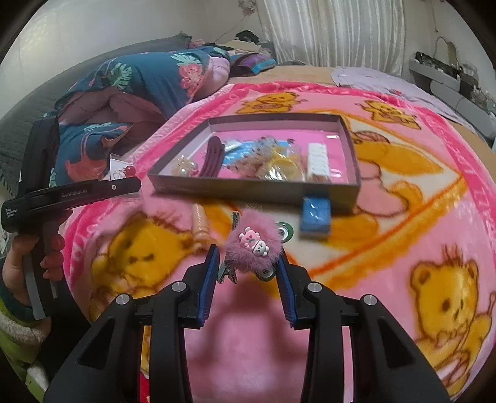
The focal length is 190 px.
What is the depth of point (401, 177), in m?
0.22
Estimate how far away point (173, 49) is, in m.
1.33
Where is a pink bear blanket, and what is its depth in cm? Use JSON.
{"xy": [371, 255], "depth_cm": 15.5}
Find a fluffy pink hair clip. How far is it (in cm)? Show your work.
Location: (254, 246)
Opposite edges: (230, 233), (280, 253)
Span in the image = √((280 - 230)² + (253 - 233)²) = 54 px
Real span ≈ 3.1 cm
Depth = focal length · real span / span in the image = 190 · 3.1 / 54 = 10.9 cm
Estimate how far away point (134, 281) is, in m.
0.18
